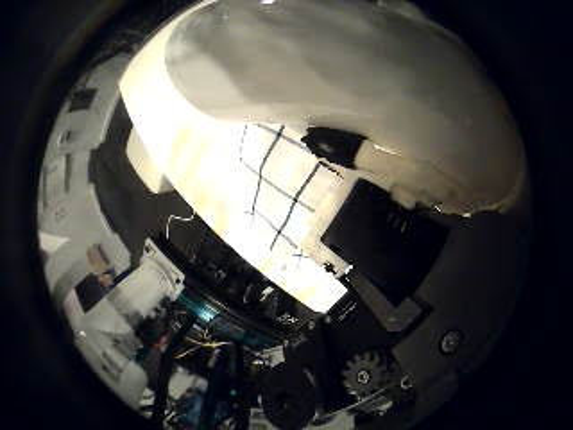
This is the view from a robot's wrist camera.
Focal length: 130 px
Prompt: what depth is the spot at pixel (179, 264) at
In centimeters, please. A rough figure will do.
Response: 25 cm or so.

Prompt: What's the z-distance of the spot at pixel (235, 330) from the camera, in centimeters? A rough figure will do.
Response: Roughly 29 cm.

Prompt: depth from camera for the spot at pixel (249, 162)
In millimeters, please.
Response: That's 175 mm.

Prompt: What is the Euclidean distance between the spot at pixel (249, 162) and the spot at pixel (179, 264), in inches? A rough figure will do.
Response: Around 11 in, point to point.

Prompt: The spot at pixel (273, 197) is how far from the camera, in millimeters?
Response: 173 mm.

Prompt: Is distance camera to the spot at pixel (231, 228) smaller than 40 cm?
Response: yes

